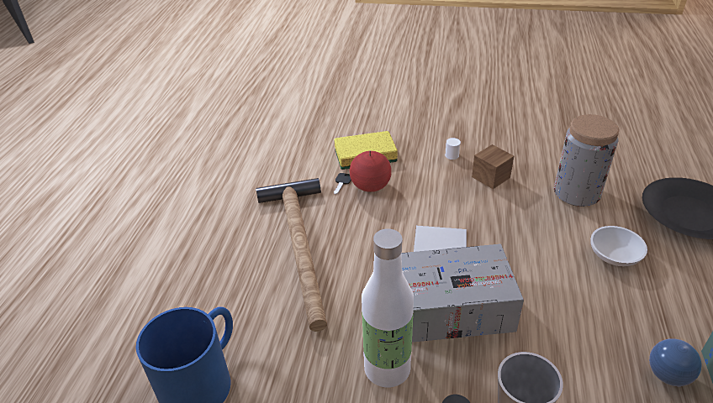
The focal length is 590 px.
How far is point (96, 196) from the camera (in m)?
1.058
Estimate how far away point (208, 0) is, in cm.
175.5
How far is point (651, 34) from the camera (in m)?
1.490
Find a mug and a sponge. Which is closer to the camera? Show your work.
Mug: at (182, 347), depth ≈ 76.2 cm
Sponge: at (363, 143), depth ≈ 111.2 cm
Depths: 76.2 < 111.2
Answer: mug
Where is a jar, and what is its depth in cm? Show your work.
Position in the image: (586, 159)
Endpoints: (575, 205), (597, 115)
Size in pixels = √((597 − 575)² + (205 − 115)²) = 93 px
Physical size ≈ 15.0 cm
Distance from the camera = focal length × physical size ÷ size in pixels = 590 × 15.0 ÷ 93 = 95.2 cm
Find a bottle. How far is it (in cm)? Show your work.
Position in the image: (388, 314)
Endpoints: (361, 308), (413, 308)
Size in pixels = 413 − 361 = 52 px
Physical size ≈ 5.8 cm
Distance from the camera = focal length × physical size ÷ size in pixels = 590 × 5.8 ÷ 52 = 65.8 cm
